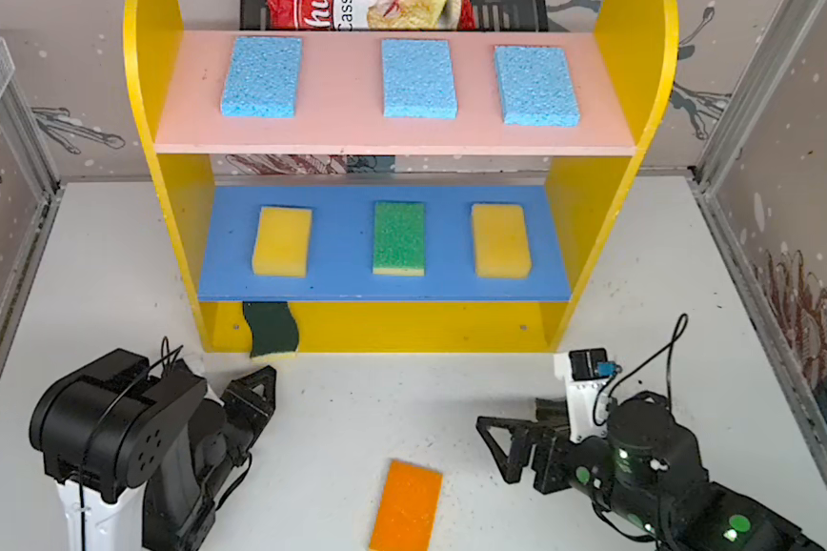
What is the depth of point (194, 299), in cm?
90.9
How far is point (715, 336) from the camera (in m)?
1.045
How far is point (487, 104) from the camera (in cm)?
73.7
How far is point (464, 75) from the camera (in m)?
0.769
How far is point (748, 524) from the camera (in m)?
0.572
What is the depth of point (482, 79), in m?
0.766
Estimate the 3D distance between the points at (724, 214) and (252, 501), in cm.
95.4
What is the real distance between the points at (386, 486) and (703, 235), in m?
0.694
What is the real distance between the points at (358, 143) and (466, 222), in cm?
32.1
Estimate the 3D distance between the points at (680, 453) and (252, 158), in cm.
87.2
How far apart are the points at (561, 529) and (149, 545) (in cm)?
48.6
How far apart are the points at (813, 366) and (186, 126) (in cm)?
94.2
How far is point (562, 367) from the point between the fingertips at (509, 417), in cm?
11.3
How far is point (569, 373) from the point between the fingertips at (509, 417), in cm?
11.5
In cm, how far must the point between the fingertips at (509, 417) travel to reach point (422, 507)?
16.5
